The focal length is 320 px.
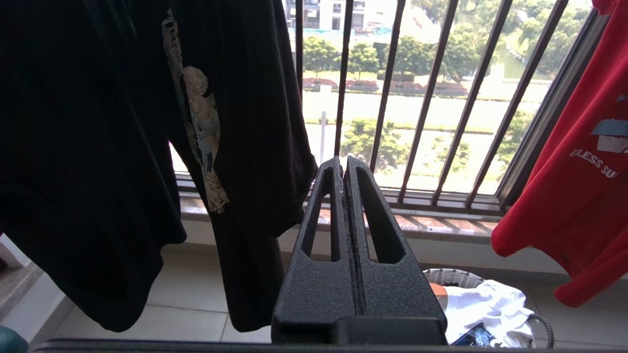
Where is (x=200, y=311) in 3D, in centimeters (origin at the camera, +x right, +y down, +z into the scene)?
(-48.3, 54.9, 133.4)

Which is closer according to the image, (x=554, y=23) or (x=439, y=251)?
(x=554, y=23)

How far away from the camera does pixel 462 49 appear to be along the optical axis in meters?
1.063

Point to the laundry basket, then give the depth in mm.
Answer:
(451, 276), 1042 mm

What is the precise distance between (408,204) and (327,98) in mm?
558

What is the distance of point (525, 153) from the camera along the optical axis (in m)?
1.265

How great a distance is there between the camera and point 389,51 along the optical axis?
1.063 m

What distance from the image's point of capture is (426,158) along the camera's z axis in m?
1.341

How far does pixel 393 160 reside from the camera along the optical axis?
4.422ft

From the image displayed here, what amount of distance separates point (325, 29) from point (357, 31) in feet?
0.350

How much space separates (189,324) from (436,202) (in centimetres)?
115.1

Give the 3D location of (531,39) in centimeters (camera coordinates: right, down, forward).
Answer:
(70.9, -46.3, 103.2)

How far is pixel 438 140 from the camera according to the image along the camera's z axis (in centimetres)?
128.8

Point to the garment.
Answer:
(579, 172)

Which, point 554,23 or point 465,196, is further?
point 465,196

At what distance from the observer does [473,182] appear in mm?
1415

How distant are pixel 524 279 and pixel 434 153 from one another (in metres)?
0.703

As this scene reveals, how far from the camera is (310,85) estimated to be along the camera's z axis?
1.157 m
